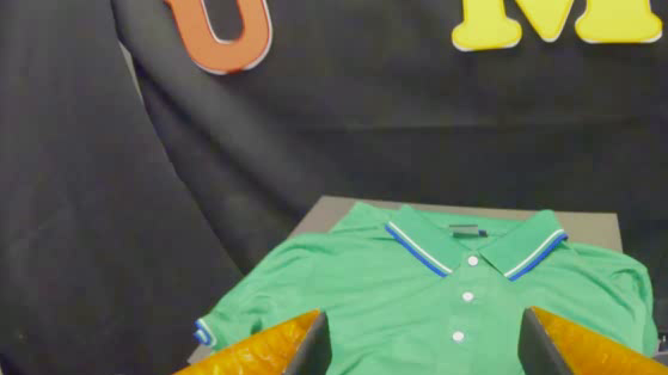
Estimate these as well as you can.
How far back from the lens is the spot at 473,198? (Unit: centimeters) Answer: 80.3
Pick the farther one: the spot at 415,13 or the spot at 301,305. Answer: spot at 415,13
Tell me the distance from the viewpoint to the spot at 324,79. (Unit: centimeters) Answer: 74.1
